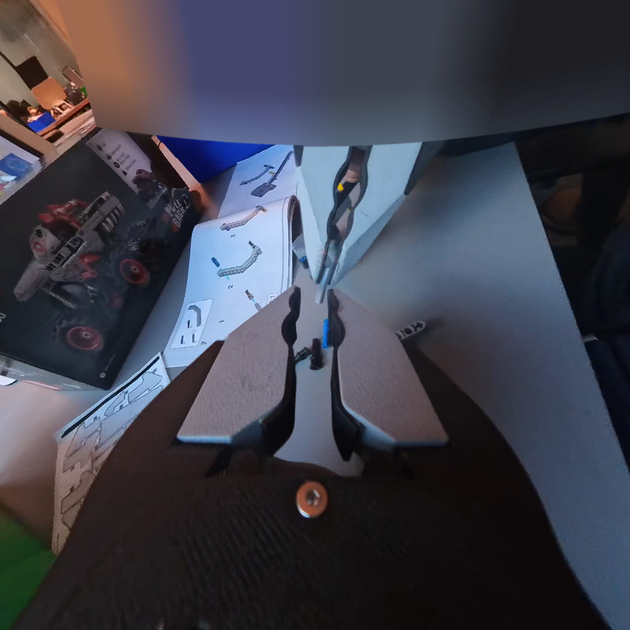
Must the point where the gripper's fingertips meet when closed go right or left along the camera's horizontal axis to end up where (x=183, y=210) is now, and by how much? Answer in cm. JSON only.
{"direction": "left", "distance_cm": 18.1}

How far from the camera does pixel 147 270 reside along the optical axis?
0.31 metres

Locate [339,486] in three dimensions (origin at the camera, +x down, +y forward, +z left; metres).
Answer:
(0.033, 0.052, -0.005)

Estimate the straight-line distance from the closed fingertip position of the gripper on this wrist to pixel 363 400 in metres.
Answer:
0.09

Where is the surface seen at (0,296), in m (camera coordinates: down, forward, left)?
(-0.014, 0.194, 0.231)

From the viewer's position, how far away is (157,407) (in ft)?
0.23

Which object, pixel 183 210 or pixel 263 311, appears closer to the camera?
pixel 263 311

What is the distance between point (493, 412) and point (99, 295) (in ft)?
1.09

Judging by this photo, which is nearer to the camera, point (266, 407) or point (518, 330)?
point (266, 407)

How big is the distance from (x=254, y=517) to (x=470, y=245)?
0.22 metres

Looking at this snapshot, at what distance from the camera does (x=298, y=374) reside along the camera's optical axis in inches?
7.64

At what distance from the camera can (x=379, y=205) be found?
5.63 inches

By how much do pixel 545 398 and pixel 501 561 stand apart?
12.8 cm

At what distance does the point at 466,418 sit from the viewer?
69 mm

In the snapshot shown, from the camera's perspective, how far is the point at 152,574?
0.135 ft

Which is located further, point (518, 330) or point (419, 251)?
point (419, 251)

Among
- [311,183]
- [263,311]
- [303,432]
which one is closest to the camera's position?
[263,311]

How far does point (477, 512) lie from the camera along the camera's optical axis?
0.05 meters

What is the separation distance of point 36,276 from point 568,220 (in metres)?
1.35

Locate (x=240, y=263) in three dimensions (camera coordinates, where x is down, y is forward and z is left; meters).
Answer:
(-0.053, 0.277, 0.078)

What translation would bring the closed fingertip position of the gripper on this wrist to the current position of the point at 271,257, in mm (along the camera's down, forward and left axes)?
(-42, 112, 43)

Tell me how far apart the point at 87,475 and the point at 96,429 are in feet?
0.12

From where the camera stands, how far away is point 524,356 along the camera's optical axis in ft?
0.49

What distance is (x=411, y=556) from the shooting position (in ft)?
0.14

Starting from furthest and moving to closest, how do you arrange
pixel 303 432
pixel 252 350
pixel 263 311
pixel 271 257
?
pixel 271 257 → pixel 303 432 → pixel 263 311 → pixel 252 350

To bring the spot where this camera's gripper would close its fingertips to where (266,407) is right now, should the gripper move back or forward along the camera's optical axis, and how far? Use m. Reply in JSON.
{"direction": "back", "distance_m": 0.081}

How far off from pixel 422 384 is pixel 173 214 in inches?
14.92
